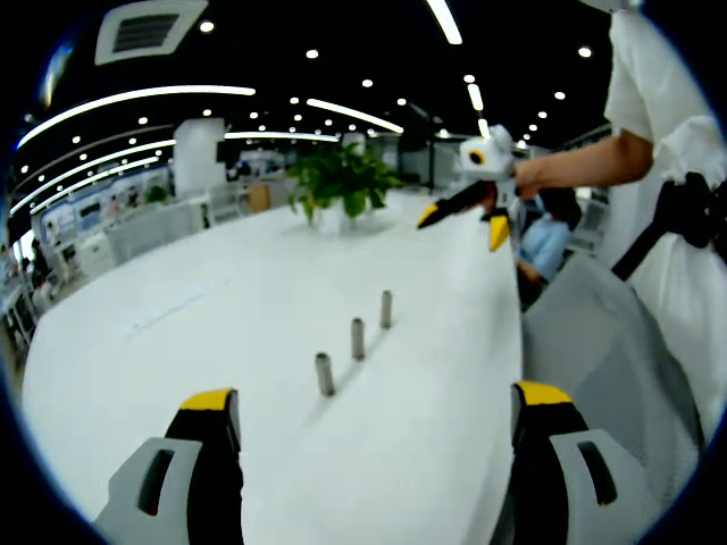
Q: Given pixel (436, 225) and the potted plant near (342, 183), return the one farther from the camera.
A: Between pixel (436, 225) and the potted plant near (342, 183), the greater distance from the camera belongs to pixel (436, 225).
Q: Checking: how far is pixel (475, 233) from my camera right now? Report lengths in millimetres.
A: Pixel (475, 233) appears at a camera distance of 851 mm.
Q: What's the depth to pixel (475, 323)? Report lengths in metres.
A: The distance from the camera to pixel (475, 323) is 0.356 m.
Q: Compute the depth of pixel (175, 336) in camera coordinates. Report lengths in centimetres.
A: The z-distance from the camera to pixel (175, 336) is 28.9 cm.
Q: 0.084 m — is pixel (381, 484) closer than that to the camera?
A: No
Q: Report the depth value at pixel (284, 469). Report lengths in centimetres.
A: The depth of pixel (284, 469) is 15.2 cm.
